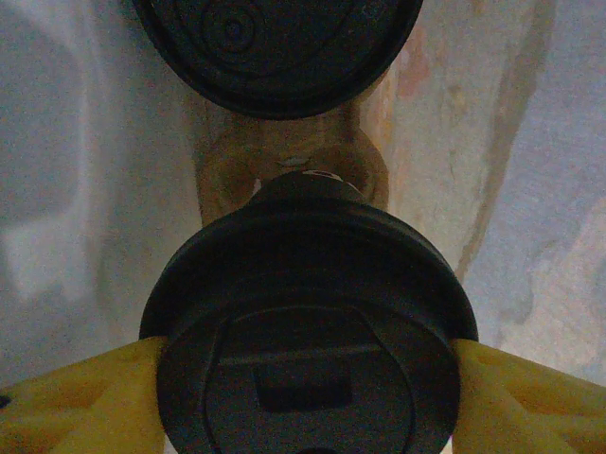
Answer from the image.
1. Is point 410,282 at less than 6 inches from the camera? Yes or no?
yes
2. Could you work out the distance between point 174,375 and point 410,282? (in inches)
2.1 inches
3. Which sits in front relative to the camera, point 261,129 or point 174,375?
point 174,375
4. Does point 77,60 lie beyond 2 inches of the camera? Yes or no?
yes
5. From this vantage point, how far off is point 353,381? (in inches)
3.0 inches
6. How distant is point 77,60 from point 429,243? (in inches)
4.0 inches
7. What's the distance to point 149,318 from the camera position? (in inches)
3.5 inches
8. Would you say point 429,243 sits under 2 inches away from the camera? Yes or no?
no
